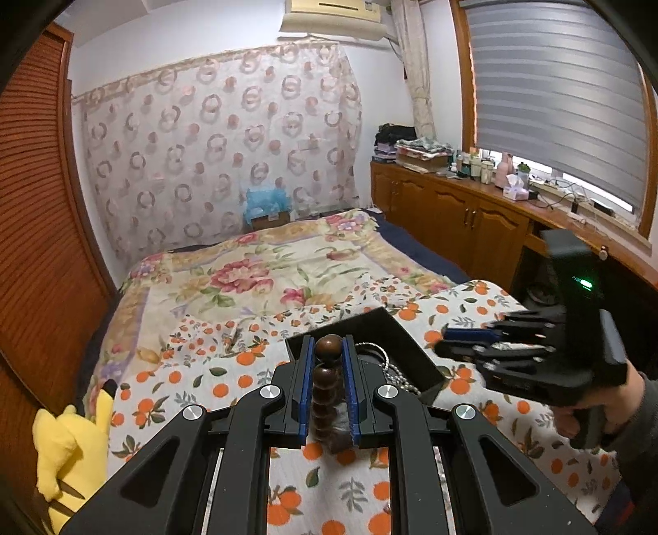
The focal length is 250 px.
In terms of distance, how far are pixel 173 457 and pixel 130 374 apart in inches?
29.04

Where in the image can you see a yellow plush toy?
(72,449)

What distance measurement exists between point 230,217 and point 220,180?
32.1cm

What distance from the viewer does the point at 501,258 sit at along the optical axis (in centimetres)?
118.7

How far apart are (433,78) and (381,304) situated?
2088 mm

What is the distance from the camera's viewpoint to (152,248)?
1722 millimetres

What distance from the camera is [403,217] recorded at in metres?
1.974

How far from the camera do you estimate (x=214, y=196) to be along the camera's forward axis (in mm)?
1770

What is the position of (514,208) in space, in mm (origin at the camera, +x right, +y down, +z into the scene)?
(963, -370, 1018)

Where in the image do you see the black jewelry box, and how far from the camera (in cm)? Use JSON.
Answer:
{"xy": [383, 329], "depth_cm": 31.6}

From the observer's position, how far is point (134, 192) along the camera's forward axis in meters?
1.449

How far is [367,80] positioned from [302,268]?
6.121ft

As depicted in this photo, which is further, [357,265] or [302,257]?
[302,257]

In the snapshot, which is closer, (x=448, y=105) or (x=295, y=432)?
(x=295, y=432)

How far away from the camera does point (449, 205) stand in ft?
4.806

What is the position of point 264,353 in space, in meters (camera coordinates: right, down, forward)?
(-0.087, 0.099, 0.326)

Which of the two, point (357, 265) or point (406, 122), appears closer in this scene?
point (357, 265)

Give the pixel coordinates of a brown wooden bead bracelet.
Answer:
(327, 391)

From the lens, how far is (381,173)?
2.056 m

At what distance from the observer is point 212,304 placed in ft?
2.891

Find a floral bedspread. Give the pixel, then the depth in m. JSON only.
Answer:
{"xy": [263, 272], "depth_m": 1.058}
